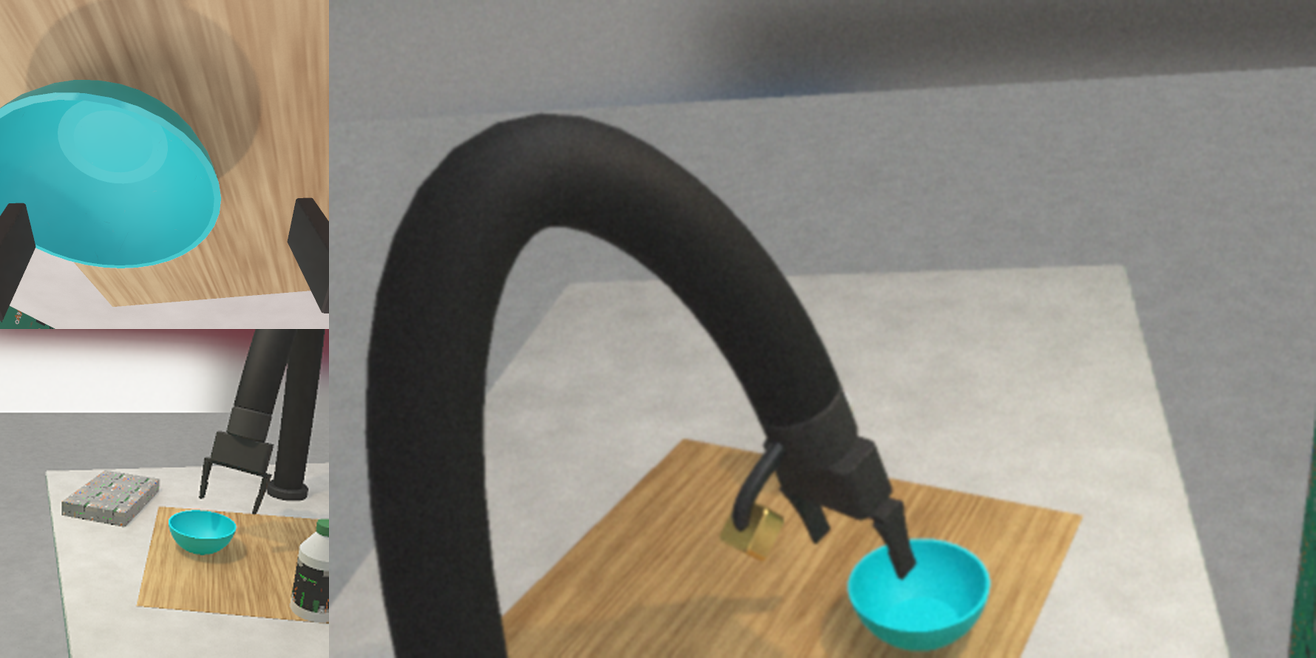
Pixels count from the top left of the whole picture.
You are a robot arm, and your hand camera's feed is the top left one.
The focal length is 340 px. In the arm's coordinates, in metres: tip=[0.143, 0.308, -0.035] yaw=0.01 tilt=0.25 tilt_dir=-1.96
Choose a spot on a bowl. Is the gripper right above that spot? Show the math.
Bowl: pixel (97, 174)
Where the gripper would land: (173, 121)
Error right in the picture: about -0.045 m
Error up in the picture: about -0.050 m
Picture right, in the arm's axes = (cos(yaw), sin(yaw)) = (cos(0.01), sin(0.01)) = (1.000, 0.010)
Picture up, in the arm's axes = (-sin(yaw), cos(yaw)) = (-0.010, 1.000)
Move = error right * picture right + error up * picture up = -0.045 * (1.000, 0.010) + (-0.050) * (-0.010, 1.000) = (-0.044, -0.050) m
Target = tip + move = (0.143, 0.308) + (-0.044, -0.050) = (0.099, 0.258) m
Distance to move = sqrt((-0.044)^2 + (-0.050)^2) = 0.067 m
Lined up (within 0.02 m)? 0.067 >= 0.02, so no
